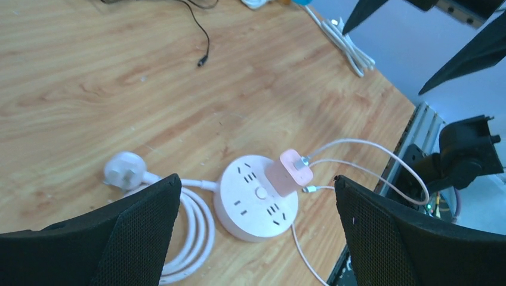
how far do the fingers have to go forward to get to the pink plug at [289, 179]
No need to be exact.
7 cm
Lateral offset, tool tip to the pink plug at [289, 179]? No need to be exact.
Right: 3 cm
